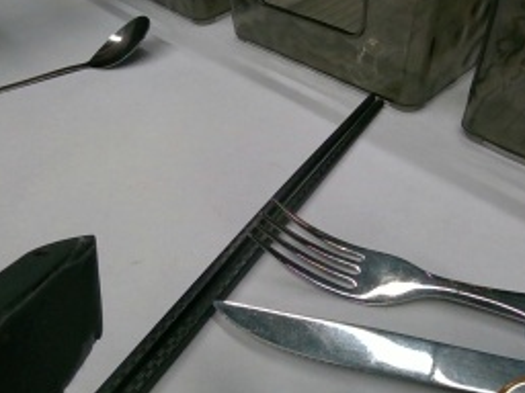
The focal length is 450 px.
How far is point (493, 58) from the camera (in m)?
0.182
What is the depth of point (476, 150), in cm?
20.6
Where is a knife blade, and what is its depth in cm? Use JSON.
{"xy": [357, 346], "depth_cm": 14.6}
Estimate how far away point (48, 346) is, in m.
0.069
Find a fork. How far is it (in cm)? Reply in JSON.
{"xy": [351, 271], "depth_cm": 16.8}
